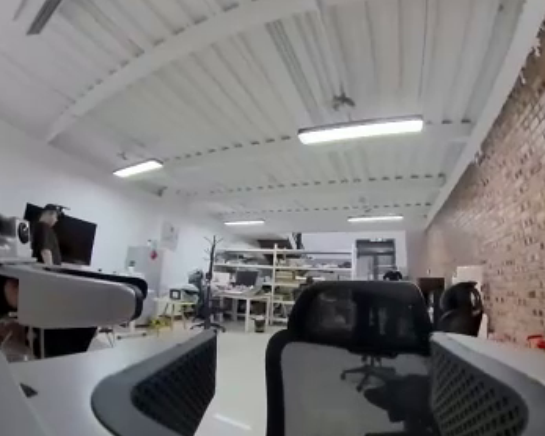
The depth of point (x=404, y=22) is 124.5 centimetres.
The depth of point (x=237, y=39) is 171.1 centimetres.
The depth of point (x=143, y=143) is 357.7 centimetres.
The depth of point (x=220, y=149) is 358.5 centimetres.
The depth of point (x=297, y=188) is 455.2 centimetres.
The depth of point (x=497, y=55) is 116.1 centimetres.
